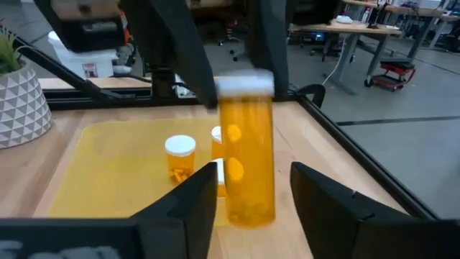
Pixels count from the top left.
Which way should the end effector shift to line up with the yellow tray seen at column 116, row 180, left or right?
Left
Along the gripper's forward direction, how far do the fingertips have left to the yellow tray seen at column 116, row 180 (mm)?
214 millimetres
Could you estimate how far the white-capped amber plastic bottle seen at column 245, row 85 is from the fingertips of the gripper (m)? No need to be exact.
0.04 metres
